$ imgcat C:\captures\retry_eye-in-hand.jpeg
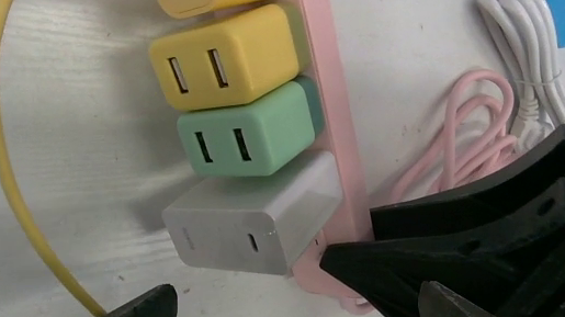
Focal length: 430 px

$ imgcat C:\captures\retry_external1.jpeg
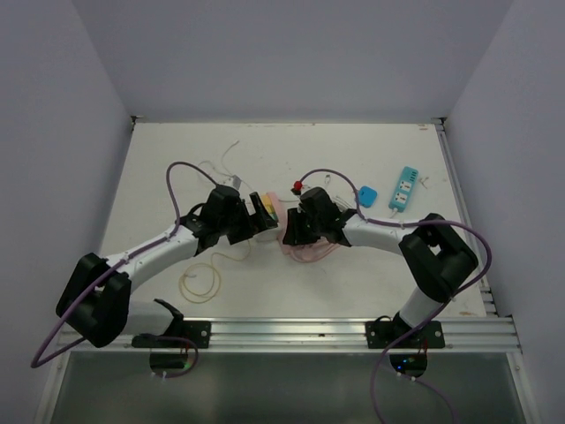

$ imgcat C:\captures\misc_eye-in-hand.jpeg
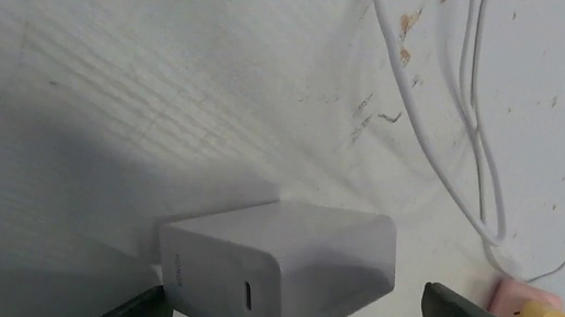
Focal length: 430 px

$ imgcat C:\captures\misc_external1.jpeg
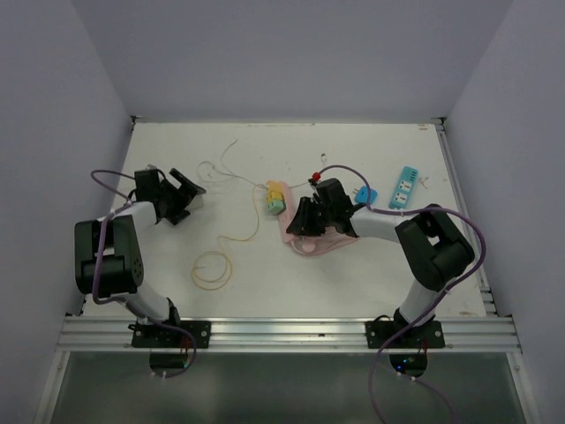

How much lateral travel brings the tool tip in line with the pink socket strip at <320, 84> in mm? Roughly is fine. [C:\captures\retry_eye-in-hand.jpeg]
right 8mm
